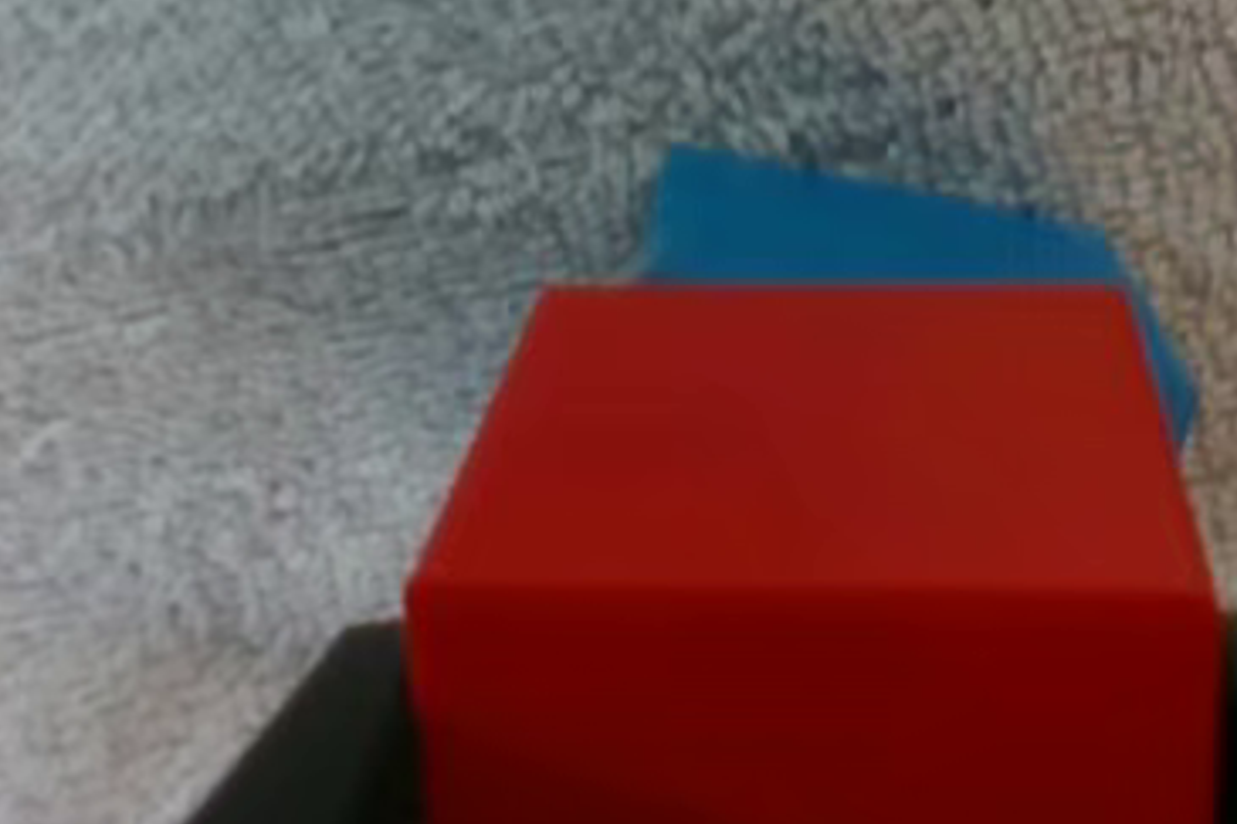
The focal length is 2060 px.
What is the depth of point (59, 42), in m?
0.168
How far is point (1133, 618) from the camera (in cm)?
9.0
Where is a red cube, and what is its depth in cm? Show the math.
Pixel: (811, 595)
Edges: (411, 593), (1211, 593)
Span in pixels = 1211 - 411 = 800 px
True span ~ 3.5 cm
Distance = focal length * true span / span in pixels = 2060 * 3.5 / 800 = 9.0 cm
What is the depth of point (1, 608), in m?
0.179
